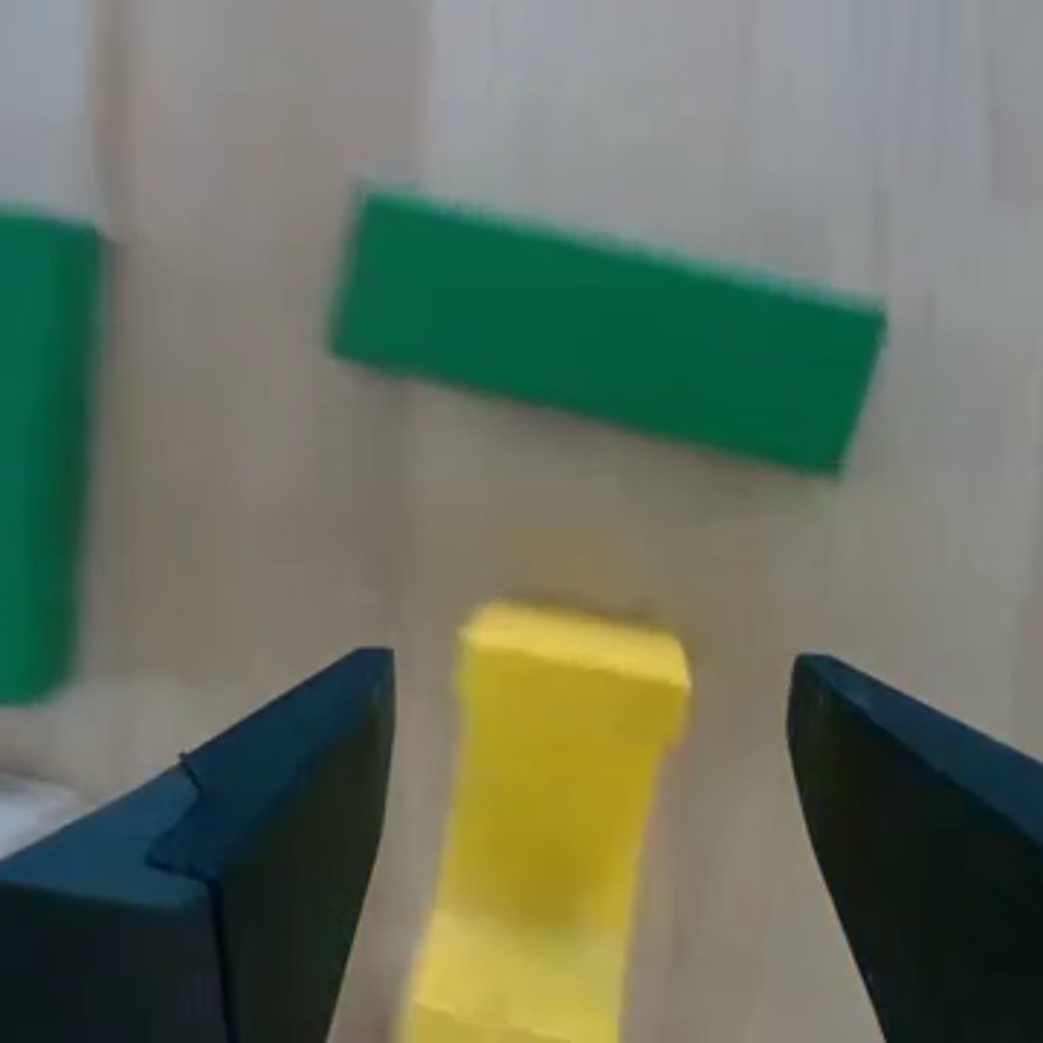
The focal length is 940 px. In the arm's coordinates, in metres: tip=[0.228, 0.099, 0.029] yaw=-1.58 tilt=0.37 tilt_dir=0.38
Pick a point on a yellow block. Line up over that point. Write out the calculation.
Yellow block: pixel (560, 769)
Going straight down, the gripper lands at: (605, 664)
Gap right in the image ~ -0.007 m
Gap up in the image ~ -0.015 m
Image right, in the arm's axes = (cos(yaw), sin(yaw)) = (cos(-1.58), sin(-1.58)) = (-0.009, -1.000)
Image up, in the arm's axes = (-sin(yaw), cos(yaw)) = (1.000, -0.009)
Move = gap right * image right + gap up * image up = -0.007 * (-0.009, -1.000) + (-0.015) * (1.000, -0.009) = (-0.015, 0.007) m
New position = tip + move = (0.228, 0.099) + (-0.015, 0.007) = (0.213, 0.106) m
Length of the move = sqrt((-0.015)**2 + 0.007**2) = 0.017 m
Already lined up (within 0.02 m)? 0.017 < 0.02, so yes
